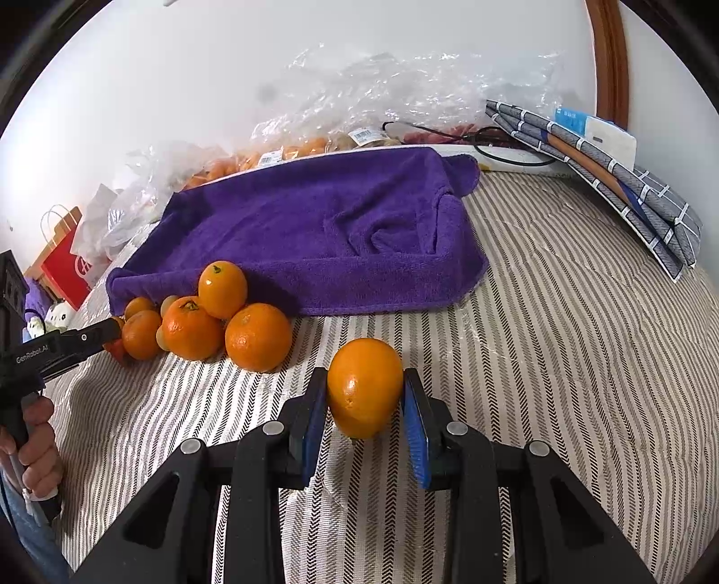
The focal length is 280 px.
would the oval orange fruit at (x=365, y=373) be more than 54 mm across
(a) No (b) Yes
(a) No
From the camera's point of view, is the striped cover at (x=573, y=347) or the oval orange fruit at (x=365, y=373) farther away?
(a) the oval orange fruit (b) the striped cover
(b) the striped cover
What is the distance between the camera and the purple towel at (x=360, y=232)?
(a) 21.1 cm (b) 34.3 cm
(a) 21.1 cm
